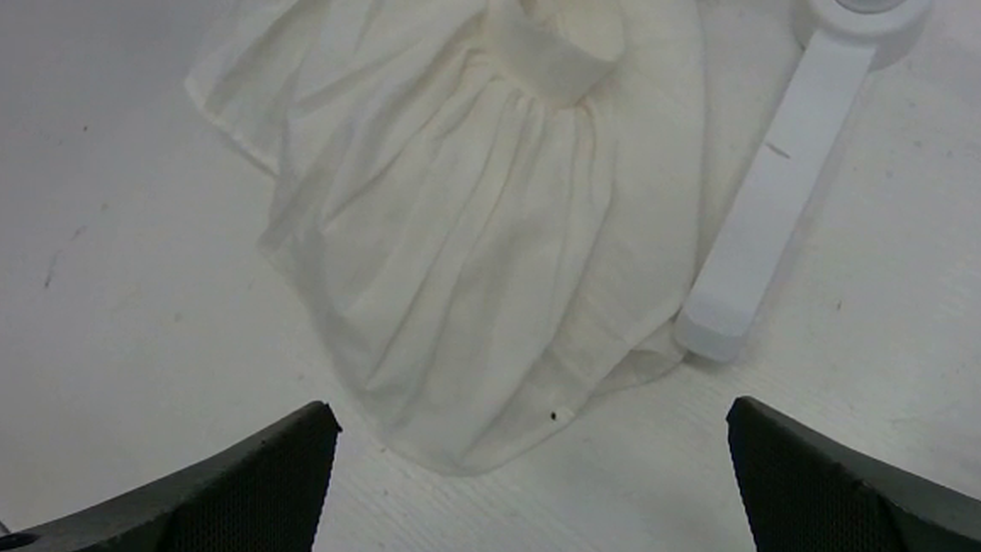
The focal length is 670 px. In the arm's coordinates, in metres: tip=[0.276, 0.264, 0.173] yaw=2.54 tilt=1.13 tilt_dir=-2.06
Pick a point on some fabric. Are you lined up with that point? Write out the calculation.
Fabric: pixel (462, 84)
Where the gripper would land, going straight down: (615, 444)
Gap right in the image: about -0.057 m
Gap up in the image: about 0.152 m
Image right, in the arm's axes = (cos(yaw), sin(yaw)) = (cos(2.54), sin(2.54)) = (-0.824, 0.566)
Image up, in the arm's axes = (-sin(yaw), cos(yaw)) = (-0.566, -0.824)
Move = gap right * image right + gap up * image up = -0.057 * (-0.824, 0.566) + 0.152 * (-0.566, -0.824) = (-0.039, -0.158) m
Target = tip + move = (0.276, 0.264) + (-0.039, -0.158) = (0.237, 0.106) m
Distance to move = sqrt((-0.039)^2 + (-0.158)^2) = 0.163 m
Lined up (within 0.02 m)? 0.163 >= 0.02, so no
